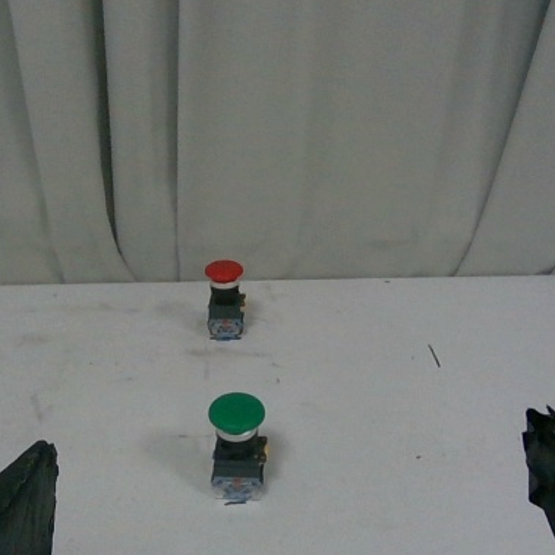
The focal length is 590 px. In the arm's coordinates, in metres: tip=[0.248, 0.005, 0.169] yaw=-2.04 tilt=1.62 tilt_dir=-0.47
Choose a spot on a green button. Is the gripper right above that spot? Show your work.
Green button: pixel (236, 445)
Going straight down, the gripper lands: below the image
Gap right in the image ≈ -0.005 m
Gap up in the image ≈ 0.229 m
Image right, in the arm's axes = (cos(yaw), sin(yaw)) = (cos(-2.04), sin(-2.04)) = (-0.452, -0.892)
Image up, in the arm's axes = (-sin(yaw), cos(yaw)) = (0.892, -0.452)
Move = gap right × image right + gap up × image up = -0.005 × (-0.452, -0.892) + 0.229 × (0.892, -0.452) = (0.207, -0.099) m
New position = tip + move = (0.248, 0.005) + (0.207, -0.099) = (0.455, -0.094) m
Distance to move = √(0.207² + (-0.099)²) = 0.229 m
Lined up (within 0.02 m)? 0.229 ≥ 0.02, so no
